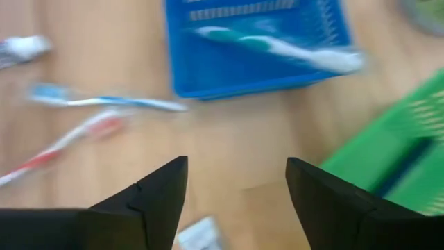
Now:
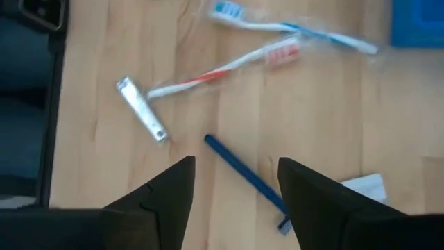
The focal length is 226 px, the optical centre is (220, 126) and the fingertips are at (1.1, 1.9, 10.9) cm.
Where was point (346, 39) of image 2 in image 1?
[158, 103]
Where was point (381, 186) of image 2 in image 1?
[212, 228]
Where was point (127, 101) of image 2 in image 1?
out of view
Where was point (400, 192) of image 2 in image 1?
[232, 227]
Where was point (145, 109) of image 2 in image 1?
out of view
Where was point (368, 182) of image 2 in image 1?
[199, 228]
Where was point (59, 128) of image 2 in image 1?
out of view
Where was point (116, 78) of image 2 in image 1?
out of view
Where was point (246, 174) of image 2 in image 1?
out of view
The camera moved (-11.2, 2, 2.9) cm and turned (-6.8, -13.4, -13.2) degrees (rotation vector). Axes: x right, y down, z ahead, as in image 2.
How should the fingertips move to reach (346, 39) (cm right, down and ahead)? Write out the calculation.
Match in image 1: (158, 103)
Lens distortion: small
With the camera's turn undone = (158, 103) rotated by (6.8, 13.4, 13.2) degrees = (221, 69)
Shift in x = 221 − 346 = -125 px
Pixels from centre = 221 − 220 = 1 px
Depth = (focal length × move right − pixels from centre × move ahead) ÷ shift = (226 × (-11.2) − 1 × 2.9) ÷ (-125) = (-2531.2 − 2.9) ÷ (-125) = -2534.1 ÷ (-125) = 20.3 cm
Right of the camera = (x − centre x) × depth ÷ focal length = (346 − 220) × 20.3 ÷ 226 = 11.3 cm
Down from the camera = (y − centre y) × depth ÷ focal length = (39 − 126) × 20.3 ÷ 226 = -7.8 cm
From the fingertips = (right, down, depth) − fingertips = (11.3, -7.8, 20.3) − (1.1, 1.9, 10.9) = (10.2, -9.7, 9.4) cm
Between the fingers? no
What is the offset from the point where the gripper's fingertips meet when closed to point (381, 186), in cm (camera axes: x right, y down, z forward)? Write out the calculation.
Match in image 1: (212, 228)
Lens distortion: small
With the camera's turn undone = (212, 228) rotated by (6.8, 13.4, 13.2) degrees = (245, 200)
Shift in x = 245 − 381 = -136 px
Pixels from centre = 245 − 220 = 25 px
Depth = (focal length × move right − pixels from centre × move ahead) ÷ shift = (226 × (-11.2) − 25 × 2.9) ÷ (-136) = (-2531.2 − 72.5) ÷ (-136) = -2603.7 ÷ (-136) = 19.1 cm
Right of the camera ≈ 13.8 cm
Down from the camera ≈ 5.2 cm
From the fingertips = (right, down, depth) − fingertips = (13.8, 5.2, 19.1) − (1.1, 1.9, 10.9) = (12.7, 3.3, 8.2) cm
Between the fingers? no
